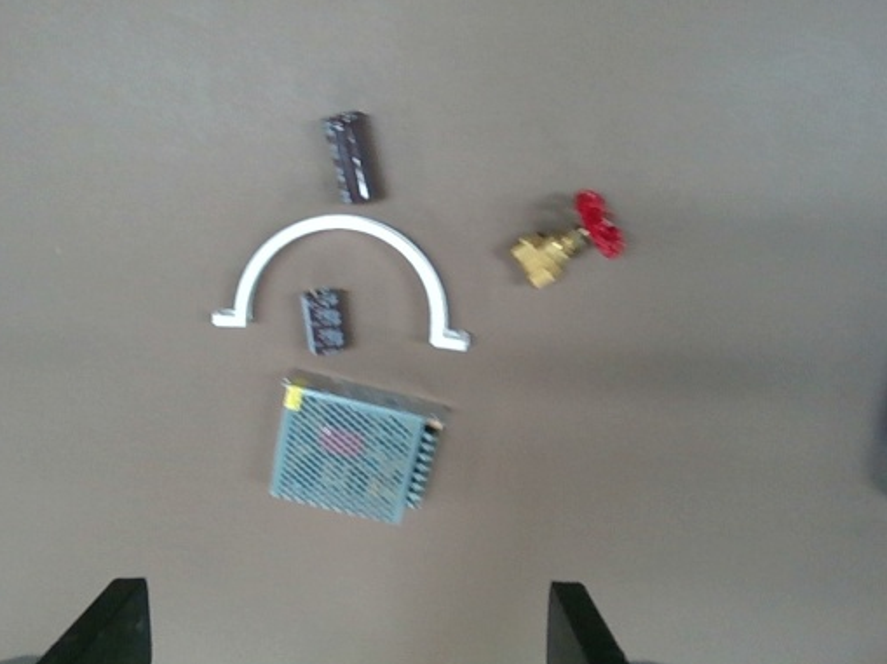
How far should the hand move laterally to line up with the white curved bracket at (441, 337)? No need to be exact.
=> From here, 2 in to the right.
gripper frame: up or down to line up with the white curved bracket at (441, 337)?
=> Move up.
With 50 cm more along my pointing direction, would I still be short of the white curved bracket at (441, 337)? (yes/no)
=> no
